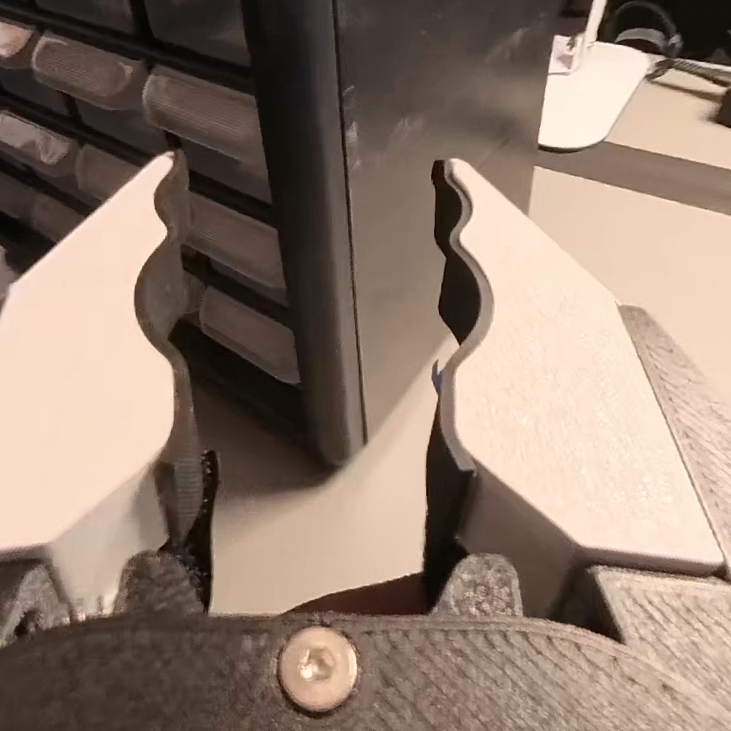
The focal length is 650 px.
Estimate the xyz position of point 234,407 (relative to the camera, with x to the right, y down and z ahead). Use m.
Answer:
(-0.059, 0.015, 0.288)

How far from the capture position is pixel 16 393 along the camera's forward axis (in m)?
0.077

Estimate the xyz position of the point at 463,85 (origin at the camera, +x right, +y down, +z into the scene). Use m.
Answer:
(0.031, -0.091, 0.195)

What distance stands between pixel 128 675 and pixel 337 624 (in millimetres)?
17

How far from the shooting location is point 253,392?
267mm

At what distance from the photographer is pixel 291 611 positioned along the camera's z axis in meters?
0.238

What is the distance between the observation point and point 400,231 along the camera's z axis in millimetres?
202

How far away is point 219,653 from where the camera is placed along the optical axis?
0.186ft

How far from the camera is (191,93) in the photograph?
0.169 meters

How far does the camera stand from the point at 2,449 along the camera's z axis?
7.2cm

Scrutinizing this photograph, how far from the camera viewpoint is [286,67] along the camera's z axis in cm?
13.1

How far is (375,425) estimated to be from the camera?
258 mm

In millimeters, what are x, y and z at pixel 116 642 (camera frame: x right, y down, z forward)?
(-20, 21, 56)
